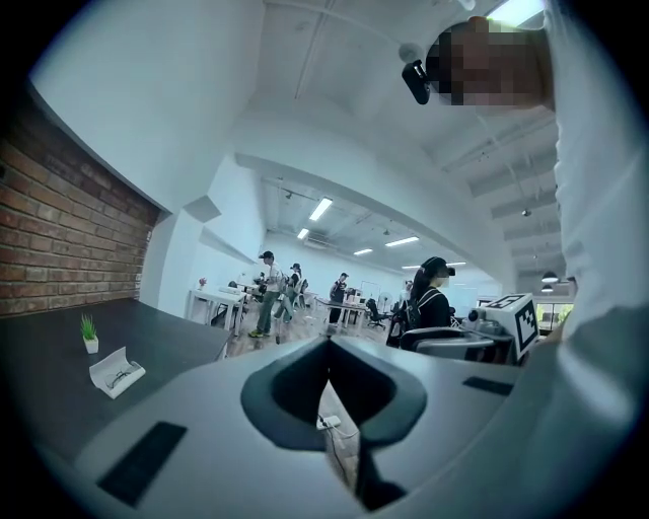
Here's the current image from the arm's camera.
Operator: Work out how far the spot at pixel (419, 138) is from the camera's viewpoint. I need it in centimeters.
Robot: I'd say 164.9 cm.
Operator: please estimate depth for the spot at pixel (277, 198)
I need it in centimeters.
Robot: Looks like 353.5 cm.
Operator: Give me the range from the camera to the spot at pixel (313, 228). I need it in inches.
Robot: Roughly 189.3 in from the viewpoint.
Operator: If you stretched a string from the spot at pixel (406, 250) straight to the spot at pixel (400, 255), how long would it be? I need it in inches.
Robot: Roughly 9.6 in.
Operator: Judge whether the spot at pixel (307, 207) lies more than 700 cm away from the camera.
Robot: No
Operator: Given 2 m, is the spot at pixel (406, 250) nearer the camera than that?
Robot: No
